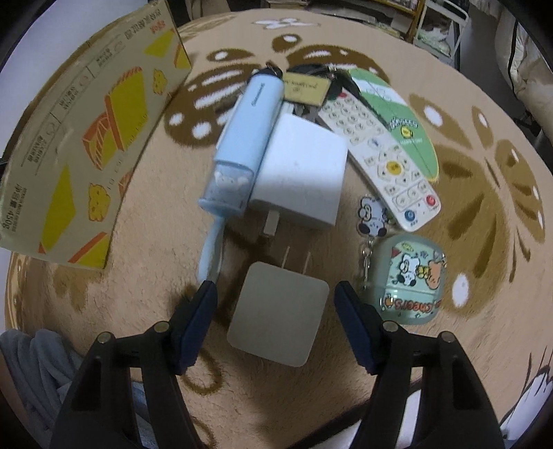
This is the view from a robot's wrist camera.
Input: Is the spot at pixel (291, 66) more in the foreground than the light blue bottle-shaped case seen at (238, 145)? True or false?
Output: false
Input: Which has more distance from the camera: the small grey-white charger seen at (278, 314) or the green flat case seen at (397, 117)? Use a full sentence.
Output: Looking at the green flat case seen at (397, 117) and the small grey-white charger seen at (278, 314), the one further back is the green flat case.
Input: Range to the tag seen at (306, 88)? Use a full sentence.
Output: The estimated depth of the tag seen at (306, 88) from the camera is 5.7 inches.
Input: how far between the tag seen at (306, 88) and the light blue bottle-shaped case seen at (238, 145)
Use a full sentence.
Output: The Euclidean distance from the tag seen at (306, 88) to the light blue bottle-shaped case seen at (238, 145) measures 3.3 inches.
Input: Estimate how far the small grey-white charger seen at (278, 314) lies from the green earbud case seen at (411, 280) in the physical scene. Use a full sentence.
Output: The distance from the green earbud case seen at (411, 280) to the small grey-white charger seen at (278, 314) is 3.1 inches.
Input: From the camera, how far is the white remote seen at (380, 152)? Use a full sentence.
Output: The camera's distance to the white remote seen at (380, 152) comes out to 5.2 inches.
Input: What distance is the spot at pixel (145, 195) from the camera at? Use a full sentence.
Output: In this image, the depth of the spot at pixel (145, 195) is roughly 5.9 inches.
